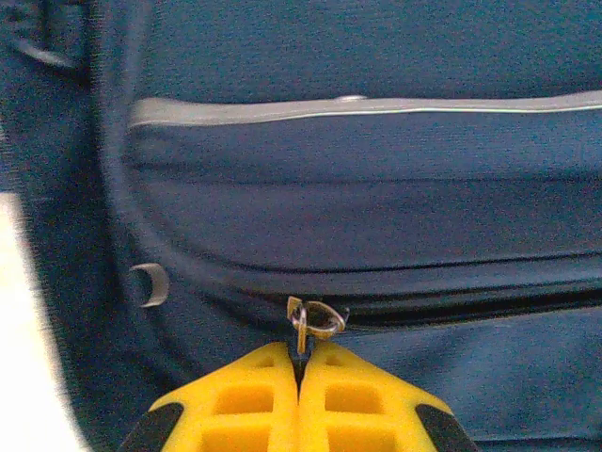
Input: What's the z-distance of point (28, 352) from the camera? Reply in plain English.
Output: That's 16.9 cm.
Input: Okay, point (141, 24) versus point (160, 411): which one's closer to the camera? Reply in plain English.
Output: Closer: point (160, 411)
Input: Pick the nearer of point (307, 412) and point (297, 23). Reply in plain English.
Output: Point (307, 412), it seems.
